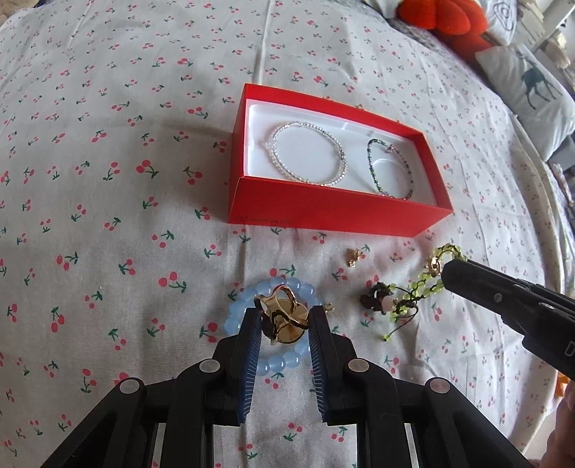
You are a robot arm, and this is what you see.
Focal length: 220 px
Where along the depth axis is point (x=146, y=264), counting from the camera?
15.6 centimeters, roughly.
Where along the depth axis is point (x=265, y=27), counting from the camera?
28.7 centimeters, roughly.
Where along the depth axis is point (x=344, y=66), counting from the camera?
30.8 centimeters, roughly.
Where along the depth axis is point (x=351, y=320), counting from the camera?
19.2 centimeters, roughly.
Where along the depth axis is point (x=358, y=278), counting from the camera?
20.7 centimeters, roughly.
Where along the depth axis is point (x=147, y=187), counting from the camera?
17.2 centimeters, roughly.
